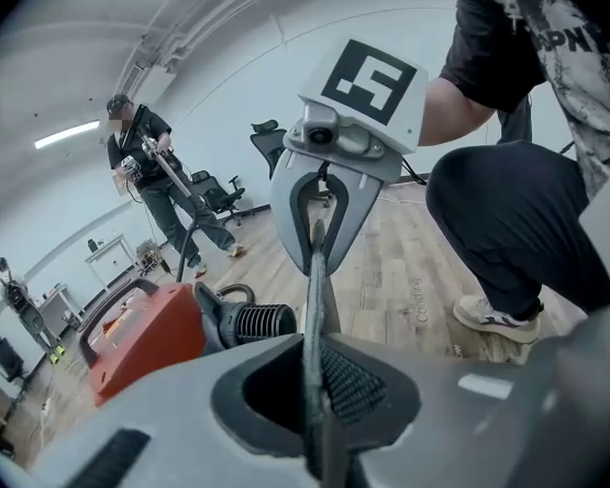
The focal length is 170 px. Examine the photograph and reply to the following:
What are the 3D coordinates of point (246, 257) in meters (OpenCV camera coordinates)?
(-0.506, 0.117, 1.390)

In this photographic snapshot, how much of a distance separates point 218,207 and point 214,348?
279.4 centimetres

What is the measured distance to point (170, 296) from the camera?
0.163 meters

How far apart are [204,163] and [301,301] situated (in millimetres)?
3361

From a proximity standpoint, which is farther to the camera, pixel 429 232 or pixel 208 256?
pixel 208 256

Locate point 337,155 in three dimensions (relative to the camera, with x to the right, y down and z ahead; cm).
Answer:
(2.9, -7.7, 13.5)

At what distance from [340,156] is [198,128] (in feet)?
12.156

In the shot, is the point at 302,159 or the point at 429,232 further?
the point at 429,232

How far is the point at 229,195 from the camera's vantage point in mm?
2525

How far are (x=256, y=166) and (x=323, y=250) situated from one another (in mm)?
2762

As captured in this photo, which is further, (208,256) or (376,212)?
(208,256)

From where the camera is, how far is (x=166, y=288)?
0.195 m

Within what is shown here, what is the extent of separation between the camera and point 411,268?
0.703 meters

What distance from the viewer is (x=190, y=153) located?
9.077 feet

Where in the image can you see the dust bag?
(313, 296)

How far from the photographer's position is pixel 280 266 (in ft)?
3.564

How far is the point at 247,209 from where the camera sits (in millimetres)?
2987

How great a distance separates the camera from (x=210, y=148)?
2.585 metres
